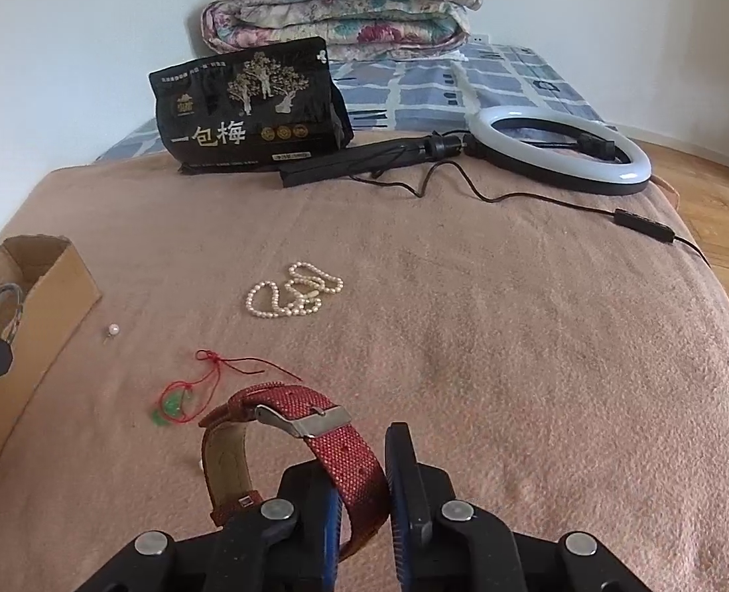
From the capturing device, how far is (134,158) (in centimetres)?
57.1

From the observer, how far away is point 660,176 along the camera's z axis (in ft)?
3.677

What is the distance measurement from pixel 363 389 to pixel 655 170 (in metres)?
1.484

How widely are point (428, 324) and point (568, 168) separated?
10.35 inches

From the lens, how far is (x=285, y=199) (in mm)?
415

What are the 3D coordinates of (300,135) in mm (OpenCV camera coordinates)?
(-71, -180, 428)

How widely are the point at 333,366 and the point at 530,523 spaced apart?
15.1 centimetres

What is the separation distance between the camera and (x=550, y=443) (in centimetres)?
20.2

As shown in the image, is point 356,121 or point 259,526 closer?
point 259,526

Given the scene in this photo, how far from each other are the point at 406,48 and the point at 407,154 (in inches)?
28.24

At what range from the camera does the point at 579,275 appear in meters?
0.302

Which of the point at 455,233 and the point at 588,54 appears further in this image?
the point at 588,54

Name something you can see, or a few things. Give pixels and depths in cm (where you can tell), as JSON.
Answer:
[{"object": "pearl necklace", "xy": [296, 292]}, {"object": "box", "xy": [44, 288], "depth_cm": 25.4}, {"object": "small pearl stud", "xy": [113, 331], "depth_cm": 29.1}, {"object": "red watch", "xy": [289, 404], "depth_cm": 9.9}]

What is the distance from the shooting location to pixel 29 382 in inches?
9.61

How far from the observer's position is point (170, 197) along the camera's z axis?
45.4 cm

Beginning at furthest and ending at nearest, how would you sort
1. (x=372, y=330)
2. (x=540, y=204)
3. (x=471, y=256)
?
(x=540, y=204), (x=471, y=256), (x=372, y=330)

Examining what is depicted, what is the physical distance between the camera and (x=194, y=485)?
199 mm

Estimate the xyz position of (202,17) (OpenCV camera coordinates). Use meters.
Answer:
(-0.438, -0.780, 0.873)
